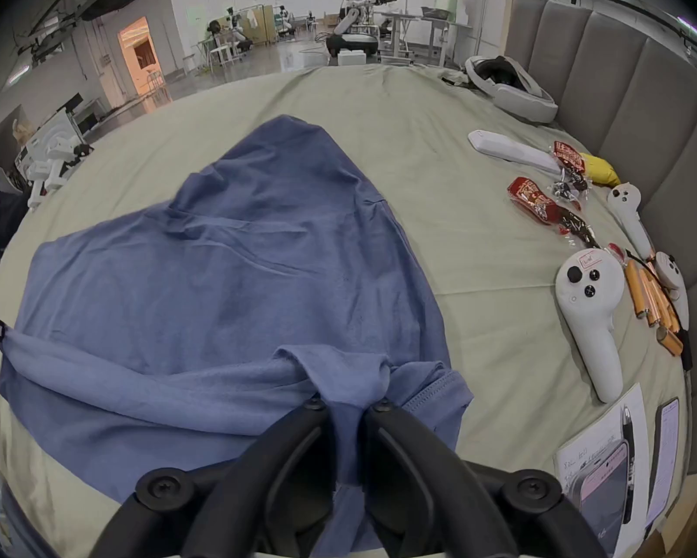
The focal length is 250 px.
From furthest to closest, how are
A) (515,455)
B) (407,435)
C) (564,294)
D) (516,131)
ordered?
(516,131)
(564,294)
(515,455)
(407,435)

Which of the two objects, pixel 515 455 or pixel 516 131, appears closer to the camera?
pixel 515 455

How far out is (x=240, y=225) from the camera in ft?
0.662

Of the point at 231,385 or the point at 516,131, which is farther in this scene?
the point at 516,131

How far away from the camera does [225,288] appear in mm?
172

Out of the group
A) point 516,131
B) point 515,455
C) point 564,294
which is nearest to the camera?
point 515,455

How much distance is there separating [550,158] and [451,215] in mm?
256

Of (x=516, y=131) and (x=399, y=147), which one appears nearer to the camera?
(x=399, y=147)

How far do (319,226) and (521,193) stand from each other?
22.6 centimetres

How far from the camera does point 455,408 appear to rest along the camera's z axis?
4.63 inches

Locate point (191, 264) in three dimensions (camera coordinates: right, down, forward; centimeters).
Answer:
(-13.5, -1.4, 18.5)

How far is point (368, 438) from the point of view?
7.7cm

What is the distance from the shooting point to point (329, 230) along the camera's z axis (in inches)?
7.77

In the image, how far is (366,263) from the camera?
18.3 cm

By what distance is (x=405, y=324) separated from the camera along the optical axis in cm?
15.7

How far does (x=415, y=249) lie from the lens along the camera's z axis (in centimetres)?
19.2

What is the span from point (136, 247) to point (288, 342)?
204 mm

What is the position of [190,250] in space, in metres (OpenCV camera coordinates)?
(-0.141, -0.026, 0.192)

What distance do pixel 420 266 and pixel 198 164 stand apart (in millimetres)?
315

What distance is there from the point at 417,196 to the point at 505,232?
9.2 centimetres

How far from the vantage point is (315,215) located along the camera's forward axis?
20.7 cm

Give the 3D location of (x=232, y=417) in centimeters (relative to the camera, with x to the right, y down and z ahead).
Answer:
(-7.0, 8.2, 12.3)

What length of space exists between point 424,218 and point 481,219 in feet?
0.194
